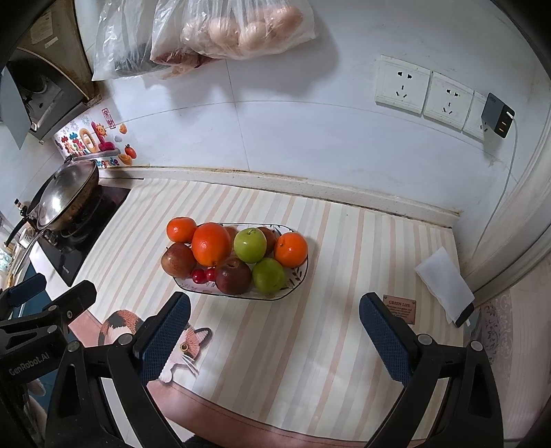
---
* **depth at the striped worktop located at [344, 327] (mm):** 327
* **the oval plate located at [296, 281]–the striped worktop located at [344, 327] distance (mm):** 118
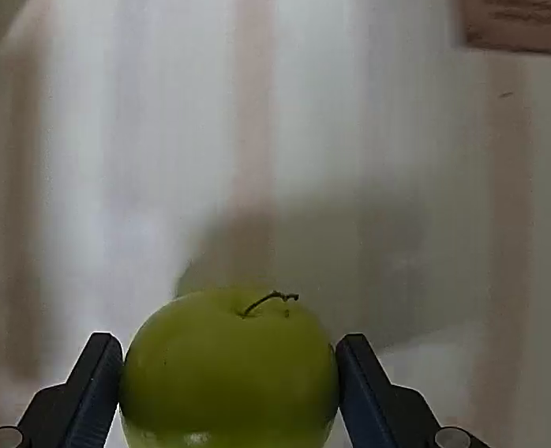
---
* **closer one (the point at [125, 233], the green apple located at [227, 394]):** green apple located at [227, 394]
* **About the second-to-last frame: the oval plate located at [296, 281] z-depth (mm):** 361
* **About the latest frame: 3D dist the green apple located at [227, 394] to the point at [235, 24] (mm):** 111
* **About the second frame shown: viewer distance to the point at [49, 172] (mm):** 153
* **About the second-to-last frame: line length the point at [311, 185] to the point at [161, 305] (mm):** 422
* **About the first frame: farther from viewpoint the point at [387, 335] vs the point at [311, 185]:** point at [311, 185]
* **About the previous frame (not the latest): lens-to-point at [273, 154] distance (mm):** 452
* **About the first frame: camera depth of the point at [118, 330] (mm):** 340
